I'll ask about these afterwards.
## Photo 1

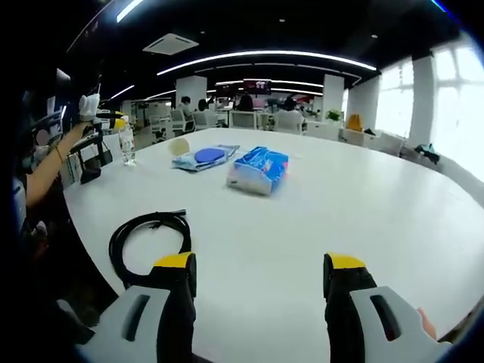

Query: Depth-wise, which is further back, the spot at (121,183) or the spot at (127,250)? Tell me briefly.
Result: The spot at (121,183), by depth.
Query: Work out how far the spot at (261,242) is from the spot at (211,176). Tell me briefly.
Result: ~245 mm
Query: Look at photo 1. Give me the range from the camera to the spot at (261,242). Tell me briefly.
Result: About 205 mm from the camera.
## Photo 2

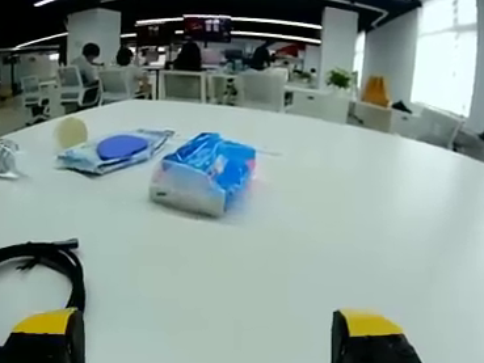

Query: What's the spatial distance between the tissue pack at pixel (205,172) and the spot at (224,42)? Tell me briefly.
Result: I'd say 5261 mm.
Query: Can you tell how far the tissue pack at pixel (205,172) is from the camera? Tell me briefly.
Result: Close to 320 mm.
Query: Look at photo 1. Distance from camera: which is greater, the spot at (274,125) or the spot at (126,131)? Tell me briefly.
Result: The spot at (274,125), by depth.
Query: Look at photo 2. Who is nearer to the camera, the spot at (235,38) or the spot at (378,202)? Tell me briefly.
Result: Pretty sure it's the spot at (378,202).
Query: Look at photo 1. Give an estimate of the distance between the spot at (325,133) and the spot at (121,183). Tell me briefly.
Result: Roughly 3276 mm.
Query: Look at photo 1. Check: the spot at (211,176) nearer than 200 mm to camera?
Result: No.
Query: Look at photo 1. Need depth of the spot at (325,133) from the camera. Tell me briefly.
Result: 2860 mm from the camera.
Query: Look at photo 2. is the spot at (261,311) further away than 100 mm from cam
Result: Yes.
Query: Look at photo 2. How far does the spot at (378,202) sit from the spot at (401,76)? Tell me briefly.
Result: About 4078 mm apart.
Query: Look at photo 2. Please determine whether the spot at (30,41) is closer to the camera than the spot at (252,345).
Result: No.
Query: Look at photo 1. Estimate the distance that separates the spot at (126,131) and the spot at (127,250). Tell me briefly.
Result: My estimate is 477 mm.
